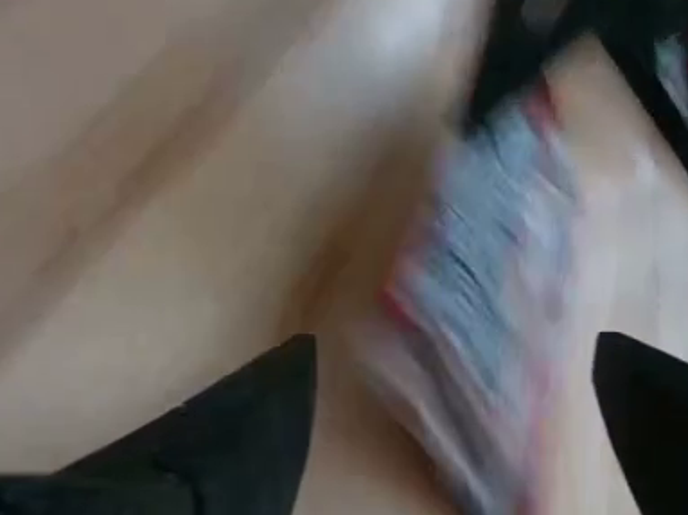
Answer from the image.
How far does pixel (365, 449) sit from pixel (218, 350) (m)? About 0.044 m.
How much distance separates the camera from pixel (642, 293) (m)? About 0.292 m.
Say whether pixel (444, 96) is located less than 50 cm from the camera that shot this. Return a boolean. True
